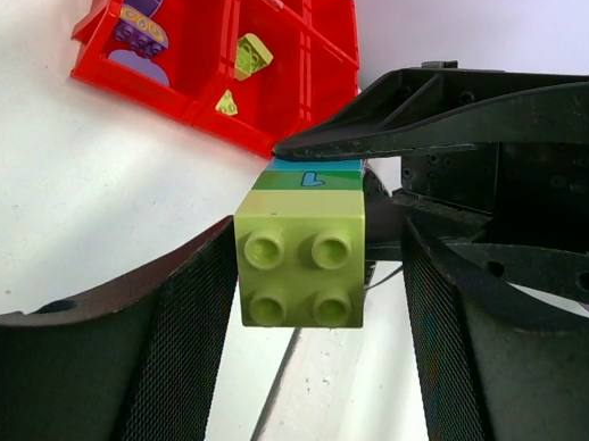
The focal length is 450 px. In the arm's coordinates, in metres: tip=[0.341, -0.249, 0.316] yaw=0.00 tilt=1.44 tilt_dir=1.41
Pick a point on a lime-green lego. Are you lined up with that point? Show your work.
Lime-green lego: pixel (299, 239)
Spot straight below the gripper: (2, 312)
Offset right in the picture ≈ -0.029 m (measured in the arm's xy plane; from this camera angle, the point appears right of the landing spot)
Offset up in the picture ≈ -0.017 m (measured in the arm's xy plane; from this camera angle, the point appears above the landing spot)
Picture right, in the arm's axes = (cos(yaw), sin(yaw)) = (cos(0.00), sin(0.00)) = (1.000, 0.000)
Picture up, in the arm's axes = (-sin(yaw), cos(yaw)) = (0.000, 1.000)
Move = offset right · picture right + offset up · picture up = -0.029 · (1.000, 0.000) + (-0.017) · (0.000, 1.000) = (-0.029, -0.017) m
Goal = tip + move = (0.341, -0.249) + (-0.029, -0.017) = (0.312, -0.266) m
Length of the move = √((-0.029)² + (-0.017)²) = 0.034 m
Lined up (within 0.02 m)? 0.034 ≥ 0.02, so no
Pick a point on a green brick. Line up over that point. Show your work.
Green brick: pixel (268, 180)
Spot straight below the gripper: (2, 312)
Offset right in the picture ≈ -0.025 m (measured in the arm's xy plane; from this camera angle, the point appears right of the landing spot)
Offset up in the picture ≈ 0.006 m
Picture right, in the arm's axes = (cos(yaw), sin(yaw)) = (cos(0.00), sin(0.00)) = (1.000, 0.000)
Picture up, in the arm's axes = (-sin(yaw), cos(yaw)) = (0.000, 1.000)
Move = offset right · picture right + offset up · picture up = -0.025 · (1.000, 0.000) + 0.006 · (0.000, 1.000) = (-0.025, 0.006) m
Goal = tip + move = (0.341, -0.249) + (-0.025, 0.006) = (0.316, -0.243) m
Length of the move = √((-0.025)² + 0.006²) = 0.026 m
Lined up already (within 0.02 m)? 0.026 ≥ 0.02, so no
